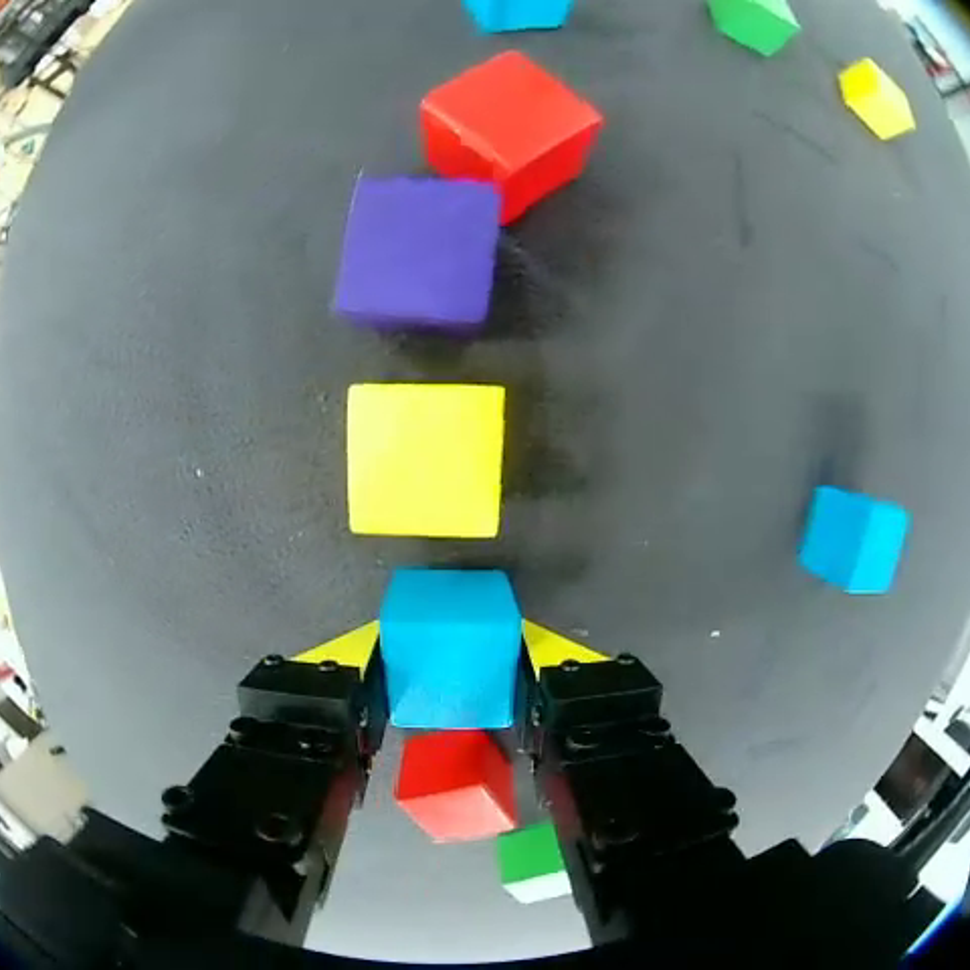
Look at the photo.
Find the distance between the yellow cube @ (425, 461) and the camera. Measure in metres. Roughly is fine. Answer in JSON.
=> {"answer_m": 0.08}
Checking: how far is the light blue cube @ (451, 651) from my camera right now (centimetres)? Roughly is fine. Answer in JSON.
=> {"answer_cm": 8}
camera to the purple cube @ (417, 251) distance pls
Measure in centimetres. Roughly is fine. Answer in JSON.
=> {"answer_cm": 7}
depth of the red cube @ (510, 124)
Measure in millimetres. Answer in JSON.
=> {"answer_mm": 67}
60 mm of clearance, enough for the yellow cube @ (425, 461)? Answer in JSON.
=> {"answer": true}
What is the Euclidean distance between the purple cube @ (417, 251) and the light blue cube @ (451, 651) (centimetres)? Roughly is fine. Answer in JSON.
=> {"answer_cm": 8}
